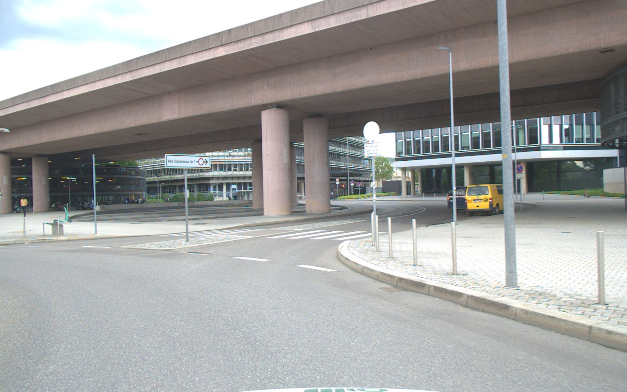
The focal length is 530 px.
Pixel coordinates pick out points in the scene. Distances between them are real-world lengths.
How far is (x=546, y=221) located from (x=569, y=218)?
2.41 m

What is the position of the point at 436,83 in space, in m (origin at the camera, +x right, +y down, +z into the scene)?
(7.13, -6.32, 31.94)

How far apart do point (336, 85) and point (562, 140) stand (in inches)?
1879

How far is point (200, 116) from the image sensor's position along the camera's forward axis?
4256 centimetres

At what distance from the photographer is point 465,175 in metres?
77.8

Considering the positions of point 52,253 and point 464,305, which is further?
point 52,253

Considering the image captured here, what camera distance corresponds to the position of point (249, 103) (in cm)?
3898

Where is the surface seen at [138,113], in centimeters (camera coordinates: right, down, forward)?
(-1635, -683, 4778)

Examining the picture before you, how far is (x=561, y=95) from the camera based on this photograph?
40.0m

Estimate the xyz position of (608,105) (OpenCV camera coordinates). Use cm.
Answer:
(1613, -467, 2938)

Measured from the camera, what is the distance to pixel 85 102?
4906 cm

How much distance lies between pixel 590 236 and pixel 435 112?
30.3 metres

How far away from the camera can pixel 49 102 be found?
49.7 metres

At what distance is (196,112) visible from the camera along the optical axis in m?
42.8

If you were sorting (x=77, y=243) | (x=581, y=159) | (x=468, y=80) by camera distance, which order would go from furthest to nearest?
(x=581, y=159)
(x=468, y=80)
(x=77, y=243)

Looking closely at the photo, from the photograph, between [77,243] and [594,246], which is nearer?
[594,246]

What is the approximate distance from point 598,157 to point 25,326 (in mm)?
78508

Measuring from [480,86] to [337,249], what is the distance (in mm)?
20540

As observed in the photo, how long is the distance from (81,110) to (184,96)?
15961mm

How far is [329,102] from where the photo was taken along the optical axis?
122 ft

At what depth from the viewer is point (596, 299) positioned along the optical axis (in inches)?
277

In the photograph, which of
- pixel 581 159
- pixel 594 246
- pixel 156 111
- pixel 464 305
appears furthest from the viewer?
pixel 581 159
